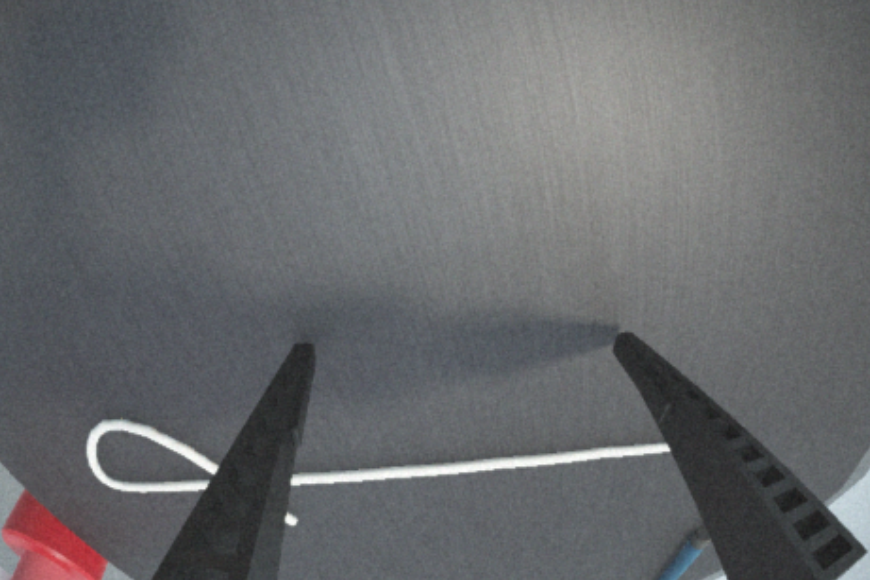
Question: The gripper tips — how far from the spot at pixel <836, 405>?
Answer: 32.3cm

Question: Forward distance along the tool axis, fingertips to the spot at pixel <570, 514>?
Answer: 0.6cm

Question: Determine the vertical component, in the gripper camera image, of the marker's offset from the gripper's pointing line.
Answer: Down 23.3cm

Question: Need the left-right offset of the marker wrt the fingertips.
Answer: Right 21.7cm

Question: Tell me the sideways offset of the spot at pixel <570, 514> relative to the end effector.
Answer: Right 7.3cm

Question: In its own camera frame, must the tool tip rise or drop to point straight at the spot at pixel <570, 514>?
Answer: Down

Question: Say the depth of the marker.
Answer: 23.4cm

